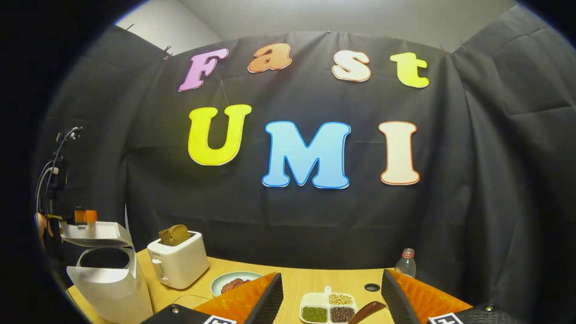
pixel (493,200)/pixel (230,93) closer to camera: pixel (493,200)
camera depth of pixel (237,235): 81.1 cm
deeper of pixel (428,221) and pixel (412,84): pixel (412,84)
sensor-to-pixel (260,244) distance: 78.9 cm
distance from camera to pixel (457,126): 66.6 cm
